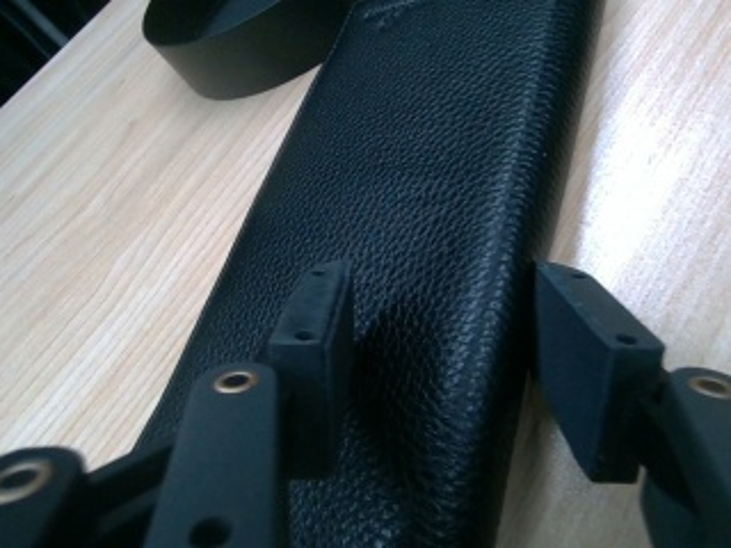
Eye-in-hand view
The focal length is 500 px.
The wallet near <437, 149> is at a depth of 0.122 metres.
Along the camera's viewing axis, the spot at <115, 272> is 0.211 metres out.
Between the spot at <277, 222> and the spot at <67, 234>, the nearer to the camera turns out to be the spot at <277, 222>.
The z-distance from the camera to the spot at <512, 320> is 0.090 metres.
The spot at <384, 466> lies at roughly 0.084 metres from the camera.
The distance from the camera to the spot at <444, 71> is 0.143 metres.
